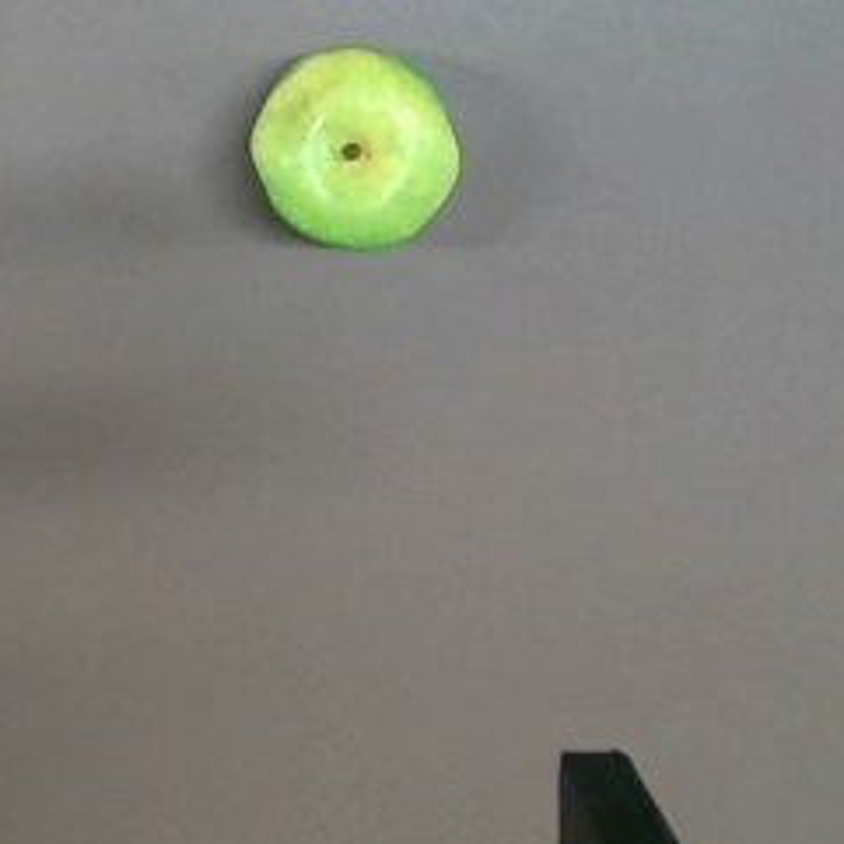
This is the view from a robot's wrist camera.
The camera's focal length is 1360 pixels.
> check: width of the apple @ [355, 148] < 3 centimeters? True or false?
false
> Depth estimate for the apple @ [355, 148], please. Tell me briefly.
The apple @ [355, 148] lies at roughly 19.7 inches from the camera.
